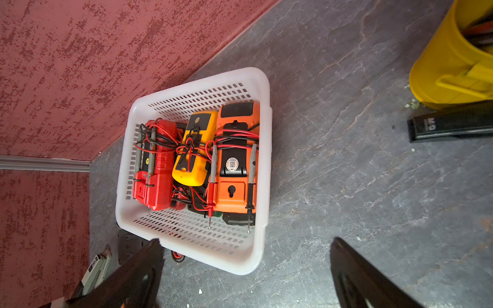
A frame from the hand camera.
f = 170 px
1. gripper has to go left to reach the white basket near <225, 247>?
yes
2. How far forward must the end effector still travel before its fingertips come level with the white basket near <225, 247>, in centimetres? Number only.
10.8
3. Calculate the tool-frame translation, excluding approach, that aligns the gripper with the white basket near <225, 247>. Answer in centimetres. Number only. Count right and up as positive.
[-2.9, -14.8]
